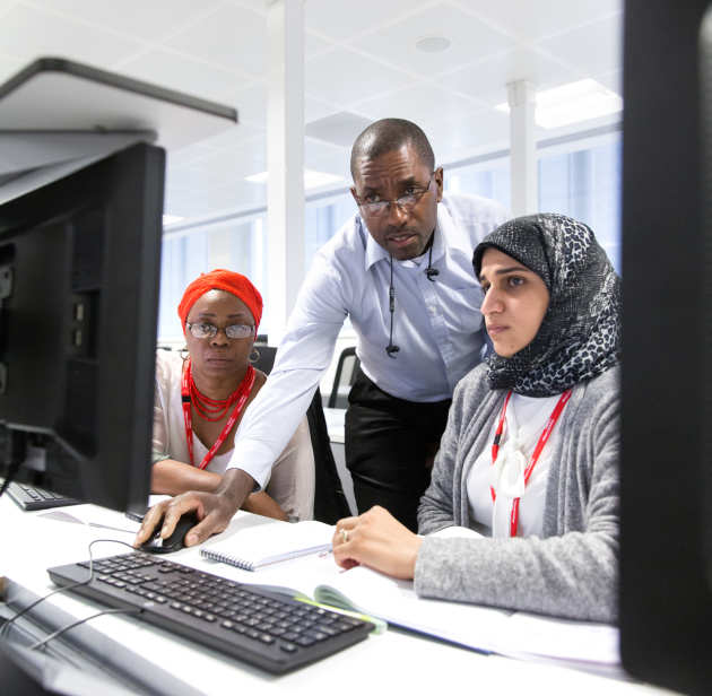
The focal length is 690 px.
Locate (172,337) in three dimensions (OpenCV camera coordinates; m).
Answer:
(-2.36, -0.14, 8.88)

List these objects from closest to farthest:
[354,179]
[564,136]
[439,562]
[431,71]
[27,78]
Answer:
1. [27,78]
2. [439,562]
3. [354,179]
4. [431,71]
5. [564,136]

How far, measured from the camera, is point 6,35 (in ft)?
11.6

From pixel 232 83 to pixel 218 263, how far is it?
4.32 metres

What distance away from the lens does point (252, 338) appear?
63.7 inches

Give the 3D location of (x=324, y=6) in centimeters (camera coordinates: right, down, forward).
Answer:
(-15, -166, 335)

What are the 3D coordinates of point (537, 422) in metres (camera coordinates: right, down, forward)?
(0.30, 0.12, 1.14)

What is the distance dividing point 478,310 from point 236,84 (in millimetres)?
3186

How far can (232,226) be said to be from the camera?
8023 millimetres

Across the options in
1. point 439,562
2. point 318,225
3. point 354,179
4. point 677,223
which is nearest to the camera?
point 677,223

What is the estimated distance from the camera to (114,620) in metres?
0.72

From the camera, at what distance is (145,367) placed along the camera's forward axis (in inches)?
21.4

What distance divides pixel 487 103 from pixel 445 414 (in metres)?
3.57

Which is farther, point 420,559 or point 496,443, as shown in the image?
point 496,443

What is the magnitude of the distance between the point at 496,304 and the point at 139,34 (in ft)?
10.2

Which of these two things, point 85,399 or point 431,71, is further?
point 431,71

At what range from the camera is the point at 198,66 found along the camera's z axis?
393 cm

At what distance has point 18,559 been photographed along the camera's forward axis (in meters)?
0.95

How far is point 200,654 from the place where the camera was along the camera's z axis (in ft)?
2.10

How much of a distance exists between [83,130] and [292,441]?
103cm

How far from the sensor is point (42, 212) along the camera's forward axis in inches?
24.7

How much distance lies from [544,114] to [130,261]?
4938 mm
